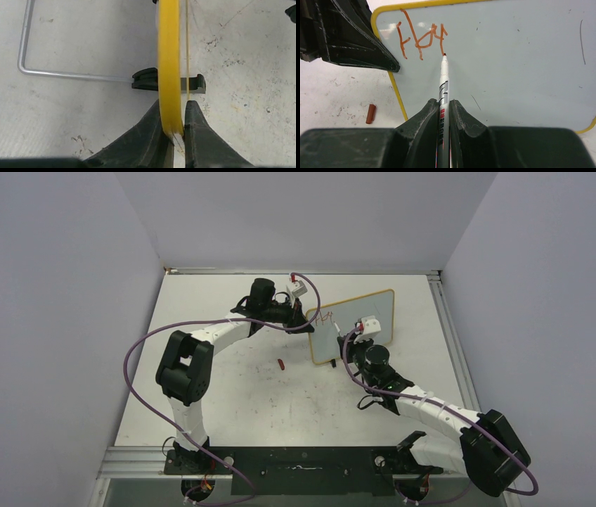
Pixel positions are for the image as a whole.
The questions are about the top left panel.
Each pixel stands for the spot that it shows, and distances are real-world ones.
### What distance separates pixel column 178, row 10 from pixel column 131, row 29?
Roughly 229 mm in a straight line.

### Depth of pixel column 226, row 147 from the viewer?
Pixel column 226, row 147 sits about 89 mm away.

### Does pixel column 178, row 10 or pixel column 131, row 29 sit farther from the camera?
I'd go with pixel column 131, row 29.

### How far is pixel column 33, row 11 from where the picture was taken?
That's 283 mm.

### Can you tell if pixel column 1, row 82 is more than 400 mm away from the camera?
No

